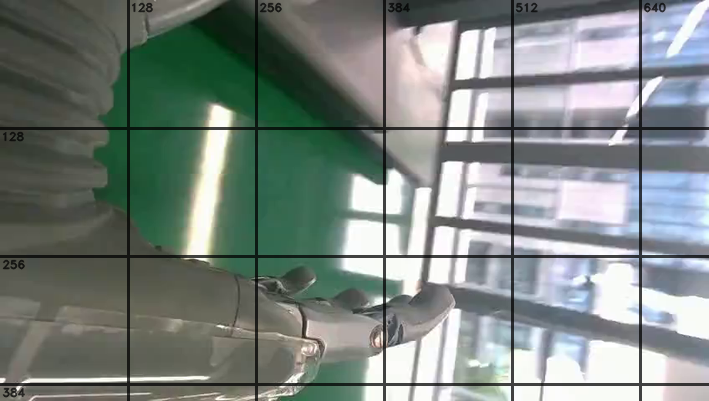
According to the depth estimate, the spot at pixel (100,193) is 27 centimeters from the camera.
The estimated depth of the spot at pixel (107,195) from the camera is 27 centimeters.
